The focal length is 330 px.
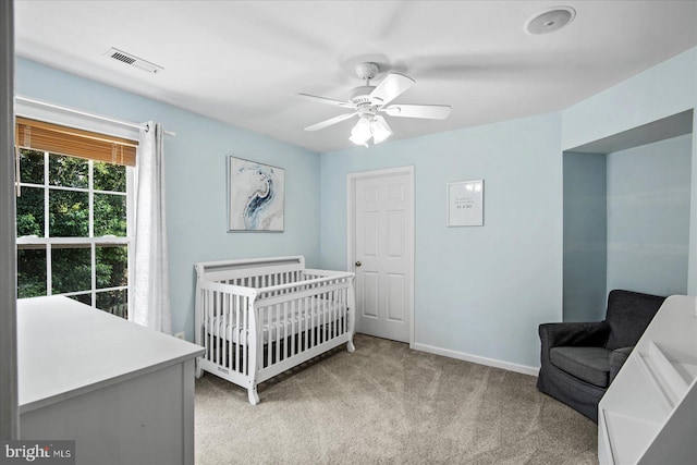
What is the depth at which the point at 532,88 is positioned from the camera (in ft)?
7.72

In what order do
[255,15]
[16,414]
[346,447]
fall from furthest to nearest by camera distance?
[346,447] > [255,15] > [16,414]

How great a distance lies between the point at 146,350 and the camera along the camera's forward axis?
978 mm

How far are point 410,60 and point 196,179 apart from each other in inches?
79.7

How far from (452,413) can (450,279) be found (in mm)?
1367

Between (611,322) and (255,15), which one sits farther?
(611,322)

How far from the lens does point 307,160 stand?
411 centimetres

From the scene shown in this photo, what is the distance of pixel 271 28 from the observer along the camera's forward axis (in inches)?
66.4

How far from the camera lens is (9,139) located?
44 centimetres

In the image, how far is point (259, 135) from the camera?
3.47 metres

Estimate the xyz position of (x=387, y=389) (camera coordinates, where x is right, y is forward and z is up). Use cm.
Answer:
(31, 259, -124)

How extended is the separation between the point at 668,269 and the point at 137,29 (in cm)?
389

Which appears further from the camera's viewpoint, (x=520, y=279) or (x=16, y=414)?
(x=520, y=279)

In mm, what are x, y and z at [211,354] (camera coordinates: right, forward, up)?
(-1126, 2703, -1005)

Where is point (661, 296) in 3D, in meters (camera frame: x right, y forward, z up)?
(2.35, 2.46, -0.48)

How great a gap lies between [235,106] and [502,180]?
246 cm

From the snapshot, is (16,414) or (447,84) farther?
(447,84)

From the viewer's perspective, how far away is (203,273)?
285 centimetres

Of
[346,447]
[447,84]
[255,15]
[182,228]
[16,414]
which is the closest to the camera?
[16,414]

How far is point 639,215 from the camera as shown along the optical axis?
8.87 ft

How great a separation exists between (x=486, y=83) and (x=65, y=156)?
290 cm

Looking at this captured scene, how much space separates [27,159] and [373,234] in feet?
9.98

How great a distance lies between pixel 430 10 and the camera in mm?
1529
